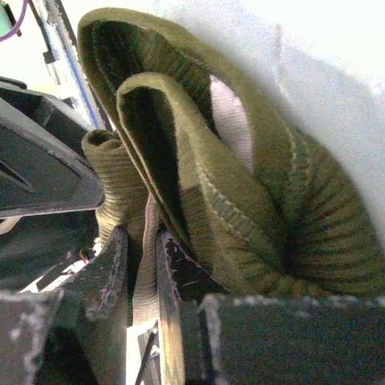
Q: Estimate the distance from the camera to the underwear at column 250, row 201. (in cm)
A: 8.7
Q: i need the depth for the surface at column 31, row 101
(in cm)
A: 18.6
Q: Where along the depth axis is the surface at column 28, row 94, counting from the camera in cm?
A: 18.1
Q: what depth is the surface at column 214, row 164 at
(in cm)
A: 8.8
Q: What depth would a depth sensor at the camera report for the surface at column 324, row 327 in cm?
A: 3.5
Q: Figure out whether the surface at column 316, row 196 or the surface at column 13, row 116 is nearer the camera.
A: surface at column 316, row 196
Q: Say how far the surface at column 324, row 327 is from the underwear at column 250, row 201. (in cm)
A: 5.3
